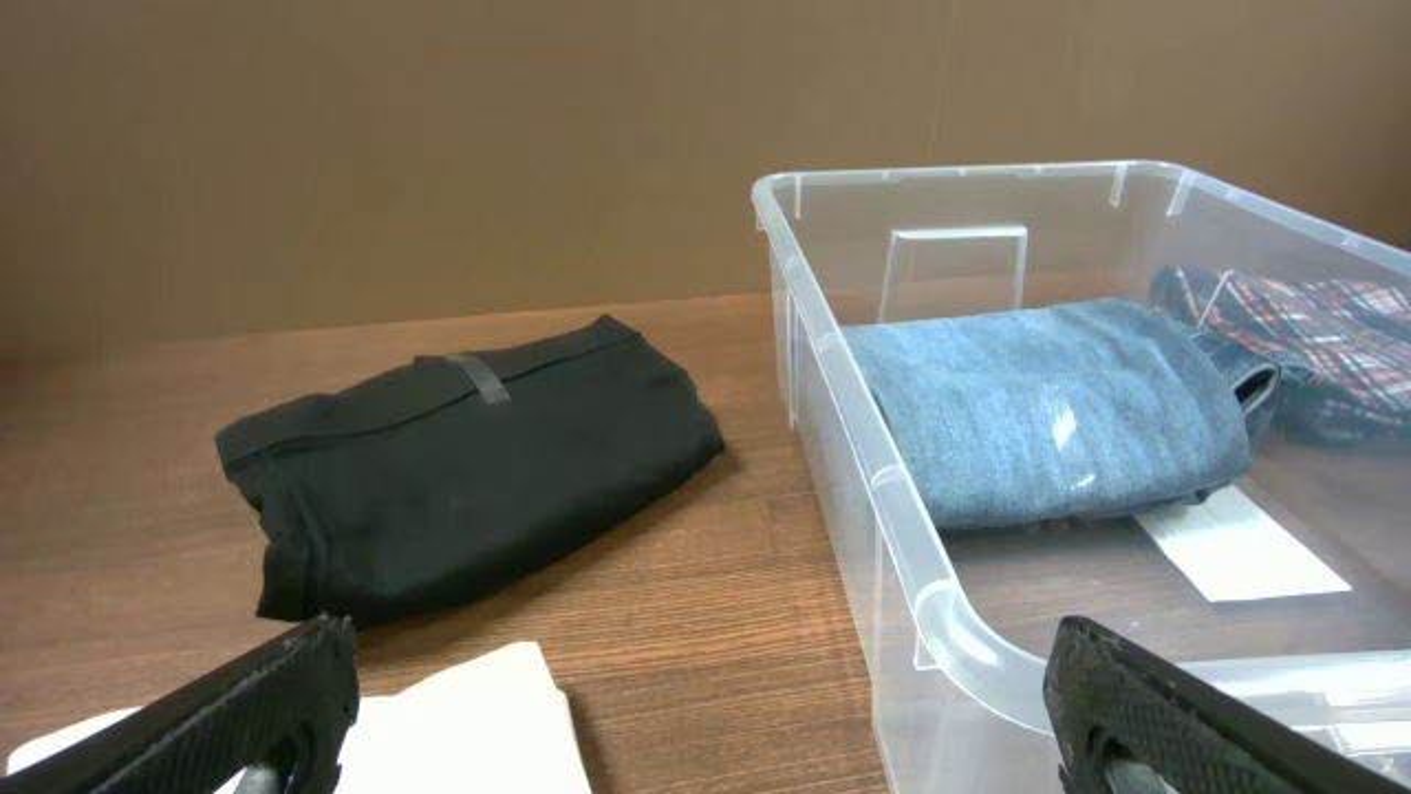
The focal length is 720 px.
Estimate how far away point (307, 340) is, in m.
0.580
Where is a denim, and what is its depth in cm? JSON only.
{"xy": [1074, 409], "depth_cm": 34.5}
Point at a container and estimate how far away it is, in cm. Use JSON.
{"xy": [909, 243], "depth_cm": 46.6}
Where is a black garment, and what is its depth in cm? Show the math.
Location: (424, 486)
Edge pixels: (268, 531), (697, 403)
Span in the image = √((697 - 268)² + (531 - 403)²) = 448 px
Physical span ≈ 21.9 cm
Depth = focal length · physical span / span in the image = 720 · 21.9 / 448 = 35.2 cm
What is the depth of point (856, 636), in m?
0.309
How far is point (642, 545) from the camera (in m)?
0.362
